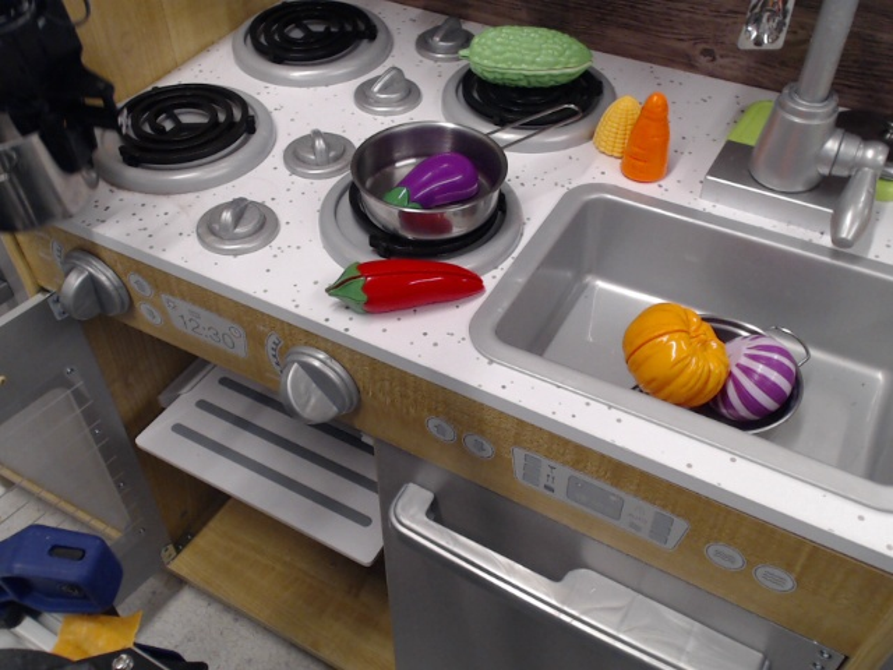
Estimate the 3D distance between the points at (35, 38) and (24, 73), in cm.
2.0
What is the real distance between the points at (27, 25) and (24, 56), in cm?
1.6
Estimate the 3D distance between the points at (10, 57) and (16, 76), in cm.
1.3
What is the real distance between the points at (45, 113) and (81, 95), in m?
0.03
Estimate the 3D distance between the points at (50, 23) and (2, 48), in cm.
3.1
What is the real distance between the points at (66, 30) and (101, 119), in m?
0.05
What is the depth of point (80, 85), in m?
0.48
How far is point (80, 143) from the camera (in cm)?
52.4
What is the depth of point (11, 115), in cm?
50.0
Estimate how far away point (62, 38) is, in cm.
48.5
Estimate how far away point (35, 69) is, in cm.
47.0
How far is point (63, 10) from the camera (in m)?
0.48
